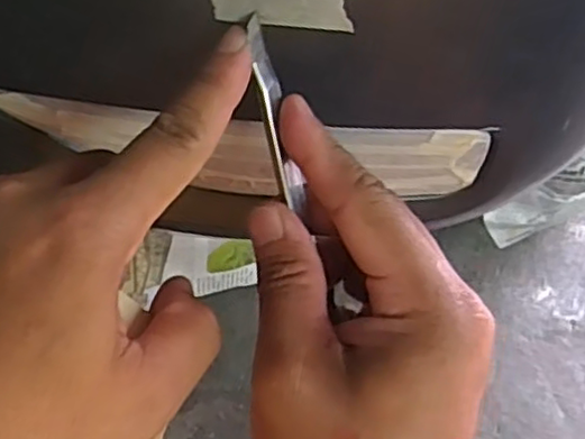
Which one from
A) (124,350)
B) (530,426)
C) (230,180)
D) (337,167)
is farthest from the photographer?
(530,426)

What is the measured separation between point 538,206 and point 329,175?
624mm

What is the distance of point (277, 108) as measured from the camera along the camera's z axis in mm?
254

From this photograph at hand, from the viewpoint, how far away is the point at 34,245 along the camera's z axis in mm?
194

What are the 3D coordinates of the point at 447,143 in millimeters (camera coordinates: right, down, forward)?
(66, -33, 319)

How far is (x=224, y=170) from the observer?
330 mm

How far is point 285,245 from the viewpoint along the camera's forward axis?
0.840ft

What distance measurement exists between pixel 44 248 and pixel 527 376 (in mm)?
928

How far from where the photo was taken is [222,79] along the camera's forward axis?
23.7 cm

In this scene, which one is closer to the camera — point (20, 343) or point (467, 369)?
point (20, 343)

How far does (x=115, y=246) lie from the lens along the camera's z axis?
0.203 metres

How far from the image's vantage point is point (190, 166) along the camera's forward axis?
0.226m

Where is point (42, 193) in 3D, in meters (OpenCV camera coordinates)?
(-0.071, -0.007, 0.203)

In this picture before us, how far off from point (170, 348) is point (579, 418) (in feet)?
2.861

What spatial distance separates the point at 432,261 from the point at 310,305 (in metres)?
0.043

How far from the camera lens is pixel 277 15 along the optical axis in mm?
247

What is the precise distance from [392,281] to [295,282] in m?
0.036

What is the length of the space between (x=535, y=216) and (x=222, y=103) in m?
0.652

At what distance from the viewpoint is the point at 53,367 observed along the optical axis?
0.191m

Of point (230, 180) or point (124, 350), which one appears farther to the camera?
point (230, 180)

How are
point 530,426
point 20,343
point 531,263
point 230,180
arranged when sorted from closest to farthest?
1. point 20,343
2. point 230,180
3. point 530,426
4. point 531,263

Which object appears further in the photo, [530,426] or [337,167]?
[530,426]

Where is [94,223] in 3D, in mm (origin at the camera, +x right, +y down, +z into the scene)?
(-55, 1, 200)
